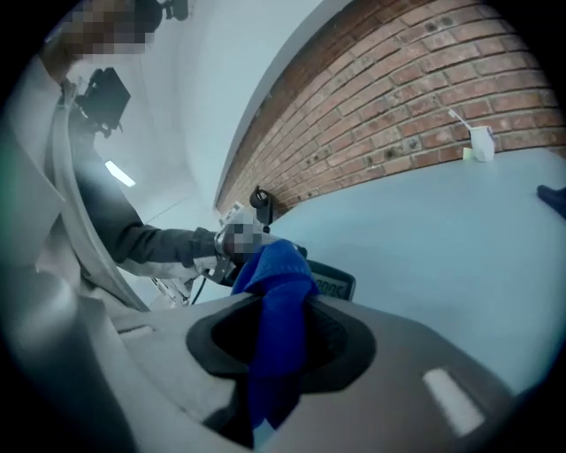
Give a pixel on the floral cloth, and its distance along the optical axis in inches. I can't find the floral cloth in this picture.
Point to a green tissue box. No green tissue box in view, so I can't say.
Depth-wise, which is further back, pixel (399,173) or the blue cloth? Pixel (399,173)
